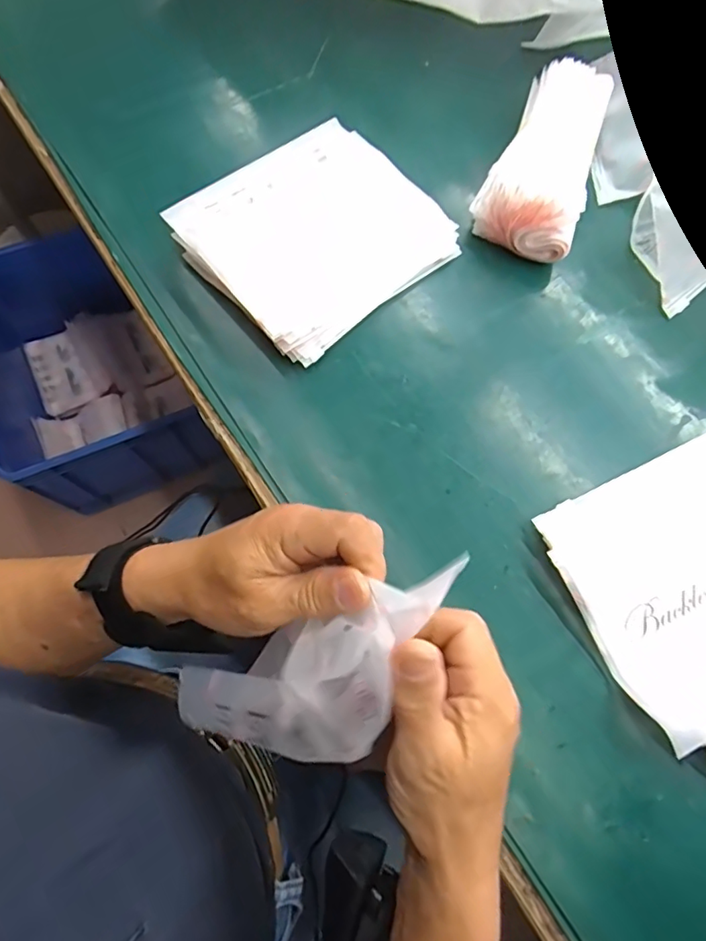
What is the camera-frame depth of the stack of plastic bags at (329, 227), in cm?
45.1
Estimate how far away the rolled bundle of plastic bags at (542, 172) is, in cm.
47.7
